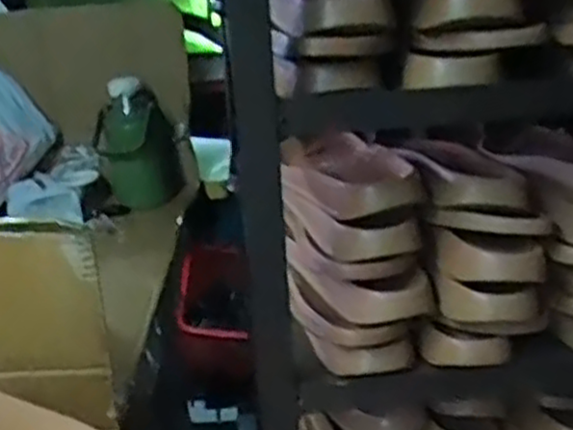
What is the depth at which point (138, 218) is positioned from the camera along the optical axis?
3.886ft

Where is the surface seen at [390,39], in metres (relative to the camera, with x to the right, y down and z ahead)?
(0.077, -0.130, 0.567)

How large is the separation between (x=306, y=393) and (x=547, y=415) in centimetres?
25.6

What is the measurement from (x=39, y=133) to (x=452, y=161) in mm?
741

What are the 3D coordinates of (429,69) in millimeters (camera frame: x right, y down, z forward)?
(105, -107, 569)

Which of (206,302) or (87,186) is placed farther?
(206,302)

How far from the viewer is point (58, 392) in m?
0.680

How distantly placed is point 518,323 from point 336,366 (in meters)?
0.153

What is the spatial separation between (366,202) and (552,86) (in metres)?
0.170

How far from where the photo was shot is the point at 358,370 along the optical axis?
64.2 cm

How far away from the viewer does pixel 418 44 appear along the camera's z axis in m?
0.601

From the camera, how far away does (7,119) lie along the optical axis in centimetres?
125.0

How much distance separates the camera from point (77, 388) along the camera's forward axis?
0.676 metres

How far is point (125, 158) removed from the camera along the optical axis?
4.028 feet

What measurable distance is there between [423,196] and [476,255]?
0.064 meters

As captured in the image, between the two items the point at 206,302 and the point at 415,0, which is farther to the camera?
the point at 206,302

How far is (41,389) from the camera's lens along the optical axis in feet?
2.231

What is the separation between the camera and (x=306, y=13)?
569 mm

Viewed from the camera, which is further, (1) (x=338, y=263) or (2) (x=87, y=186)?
(2) (x=87, y=186)

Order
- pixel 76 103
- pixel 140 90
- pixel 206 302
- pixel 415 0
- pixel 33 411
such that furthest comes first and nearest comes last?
pixel 206 302
pixel 76 103
pixel 140 90
pixel 415 0
pixel 33 411

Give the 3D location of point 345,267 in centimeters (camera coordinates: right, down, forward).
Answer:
(4.8, 4.3, 62.6)

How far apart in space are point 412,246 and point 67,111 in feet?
3.103

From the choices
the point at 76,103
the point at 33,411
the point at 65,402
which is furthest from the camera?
the point at 76,103
